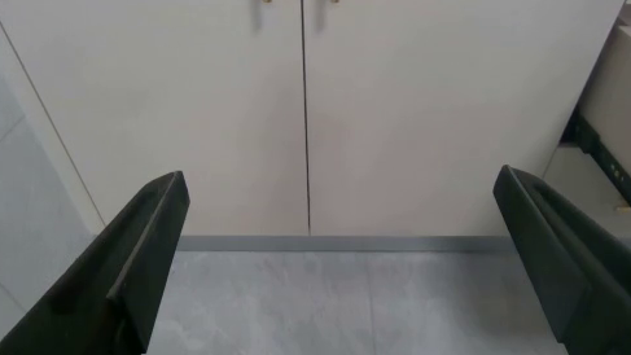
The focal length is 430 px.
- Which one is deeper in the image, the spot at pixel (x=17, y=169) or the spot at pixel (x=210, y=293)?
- the spot at pixel (x=210, y=293)
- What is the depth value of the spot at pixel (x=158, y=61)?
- about 60.0 centimeters
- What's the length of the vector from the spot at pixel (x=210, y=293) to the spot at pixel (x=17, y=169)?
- about 44.0 centimeters
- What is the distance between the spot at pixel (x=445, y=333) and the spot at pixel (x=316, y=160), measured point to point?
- about 44.3 centimeters
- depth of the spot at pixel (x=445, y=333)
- about 83.0 centimeters
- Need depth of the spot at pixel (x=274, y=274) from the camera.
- about 93.5 centimeters
